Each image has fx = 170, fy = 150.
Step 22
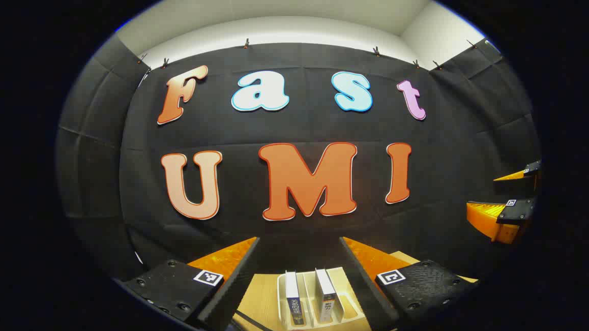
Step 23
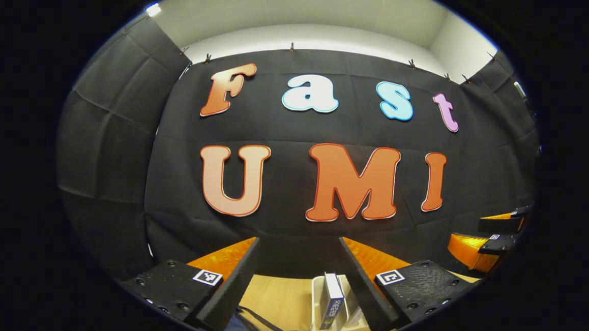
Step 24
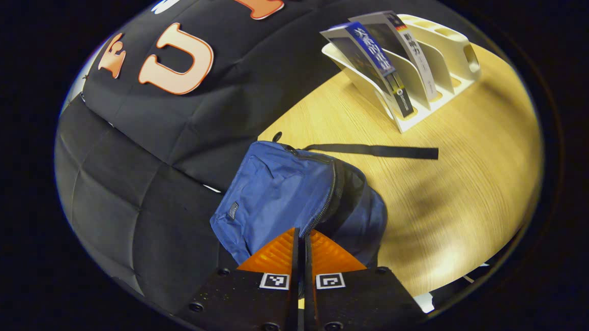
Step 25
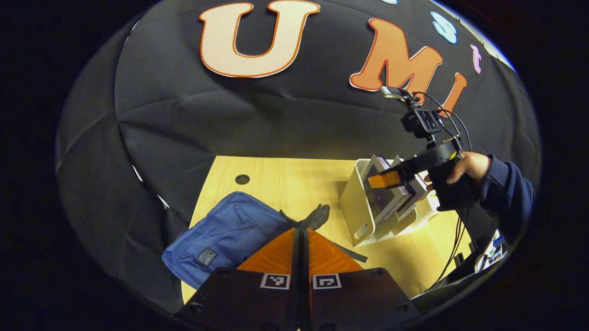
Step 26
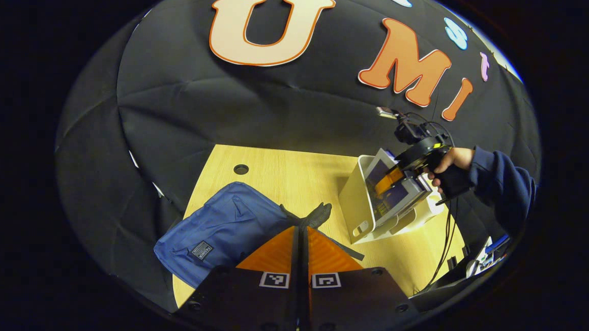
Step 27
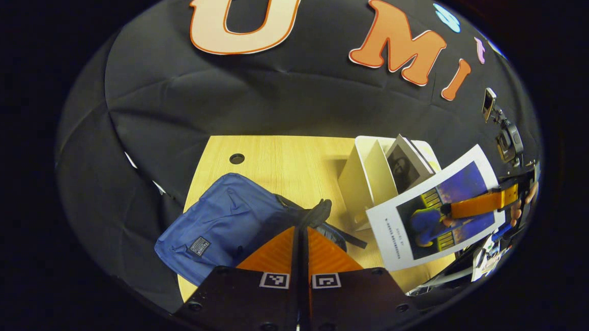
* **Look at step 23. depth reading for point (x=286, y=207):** 61.3 cm
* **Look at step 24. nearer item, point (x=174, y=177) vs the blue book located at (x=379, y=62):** the blue book located at (x=379, y=62)
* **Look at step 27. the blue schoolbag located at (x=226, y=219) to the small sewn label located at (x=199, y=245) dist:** 9.2 cm
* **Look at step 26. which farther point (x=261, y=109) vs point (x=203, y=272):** point (x=261, y=109)
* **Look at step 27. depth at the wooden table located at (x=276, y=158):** 61.5 cm
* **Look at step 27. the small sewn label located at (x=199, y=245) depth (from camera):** 25.1 cm
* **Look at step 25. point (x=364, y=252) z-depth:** 39.9 cm
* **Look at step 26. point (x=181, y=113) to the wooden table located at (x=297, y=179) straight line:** 53.4 cm
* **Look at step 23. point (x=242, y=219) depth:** 62.6 cm
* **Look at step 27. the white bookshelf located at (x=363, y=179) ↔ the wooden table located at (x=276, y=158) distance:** 33.7 cm
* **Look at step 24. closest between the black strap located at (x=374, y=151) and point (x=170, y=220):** the black strap located at (x=374, y=151)
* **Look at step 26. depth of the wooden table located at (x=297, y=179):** 61.4 cm
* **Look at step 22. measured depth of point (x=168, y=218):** 58.8 cm
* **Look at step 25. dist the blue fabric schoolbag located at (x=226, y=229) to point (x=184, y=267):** 15.2 cm
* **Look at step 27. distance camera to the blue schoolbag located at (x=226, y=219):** 31.0 cm
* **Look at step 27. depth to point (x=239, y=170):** 55.9 cm
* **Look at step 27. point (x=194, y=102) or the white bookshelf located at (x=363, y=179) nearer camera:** the white bookshelf located at (x=363, y=179)
